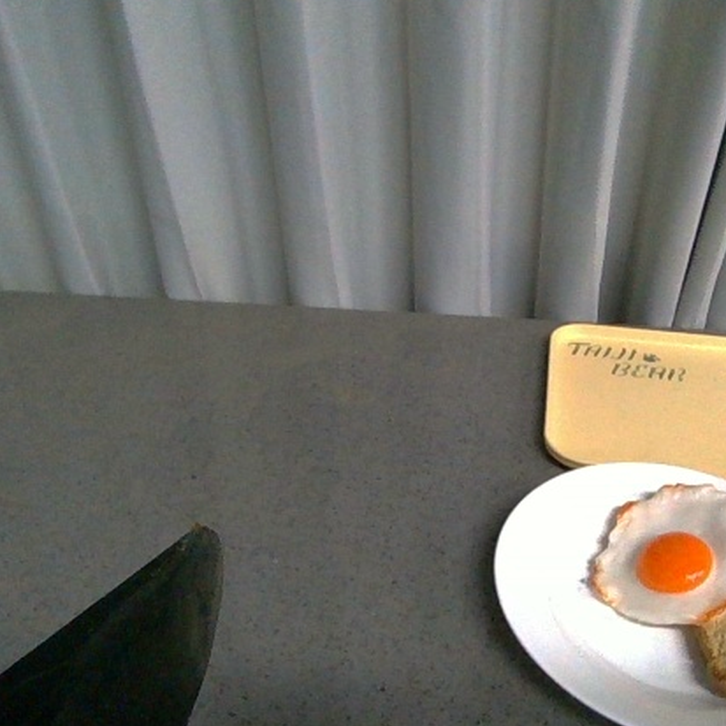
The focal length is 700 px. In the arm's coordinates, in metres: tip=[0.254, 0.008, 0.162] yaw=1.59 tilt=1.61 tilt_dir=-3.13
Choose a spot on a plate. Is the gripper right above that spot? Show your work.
Plate: at (577, 626)
Spot straight below the gripper: below the image
Error right in the image ≈ 0.076 m
Error up in the image ≈ 0.203 m
Image right, in the arm's axes = (cos(yaw), sin(yaw)) = (cos(1.59), sin(1.59)) = (-0.019, 1.000)
Image up, in the arm's axes = (-sin(yaw), cos(yaw)) = (-1.000, -0.019)
Move = error right × image right + error up × image up = 0.076 × (-0.019, 1.000) + 0.203 × (-1.000, -0.019) = (-0.204, 0.072) m
New position = tip + move = (0.254, 0.008) + (-0.204, 0.072) = (0.050, 0.080) m
Length of the move = √((-0.204)² + 0.072²) = 0.216 m
Lined up (within 0.02 m)? 0.216 ≥ 0.02, so no
